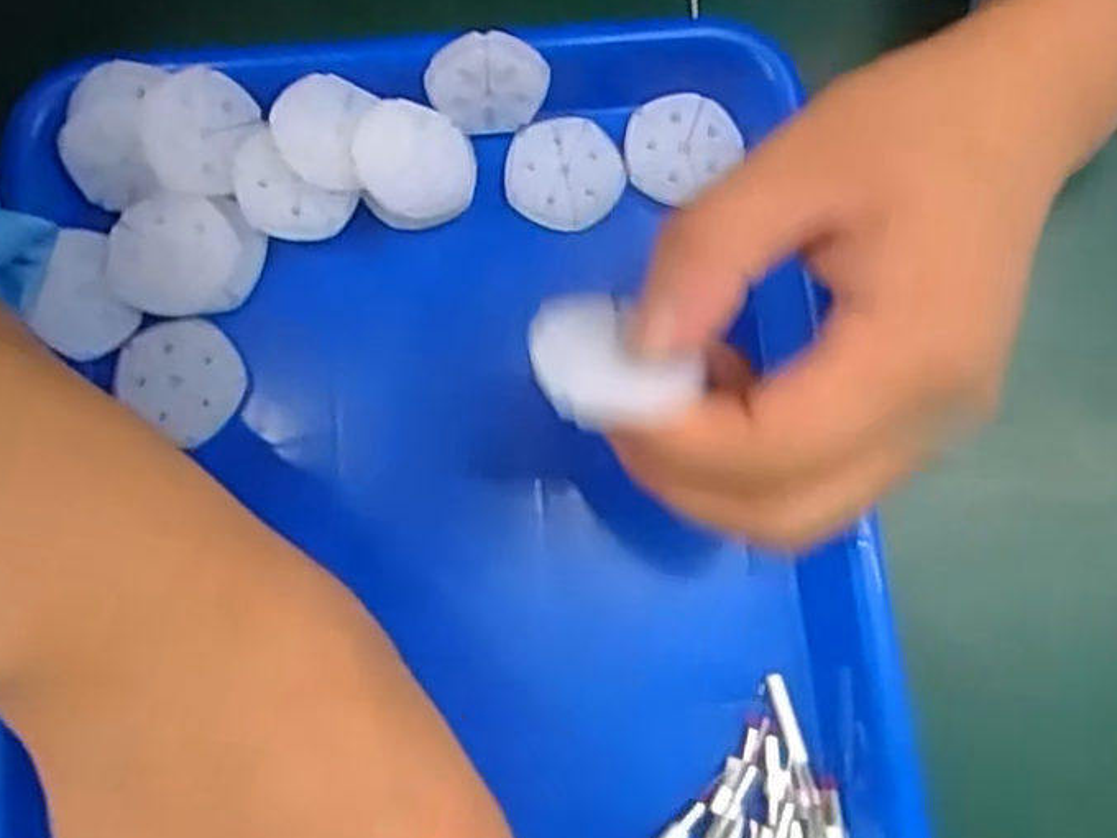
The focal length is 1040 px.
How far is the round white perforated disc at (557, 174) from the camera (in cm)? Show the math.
Edges: (503, 174), (626, 174)
True size ≈ 4.0 cm
Size in pixels = 626 - 503 = 123 px
Distance from the camera = focal length · true size / size in pixels = 1040 · 4.0 / 123 = 33.8 cm
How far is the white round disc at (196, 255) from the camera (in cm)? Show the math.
Edges: (107, 255), (265, 255)
True size ≈ 4.9 cm
Size in pixels = 265 - 107 = 158 px
Distance from the camera = focal length · true size / size in pixels = 1040 · 4.9 / 158 = 32.3 cm
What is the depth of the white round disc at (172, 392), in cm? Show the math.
Edges: (131, 339), (233, 418)
True size ≈ 4.0 cm
Size in pixels = √((233 - 131)² + (418 - 339)²) = 129 px
Distance from the camera = focal length · true size / size in pixels = 1040 · 4.0 / 129 = 32.2 cm
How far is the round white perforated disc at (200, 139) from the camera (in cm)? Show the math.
Edges: (200, 65), (200, 196)
True size ≈ 4.0 cm
Size in pixels = 196 - 65 = 131 px
Distance from the camera = focal length · true size / size in pixels = 1040 · 4.0 / 131 = 31.8 cm
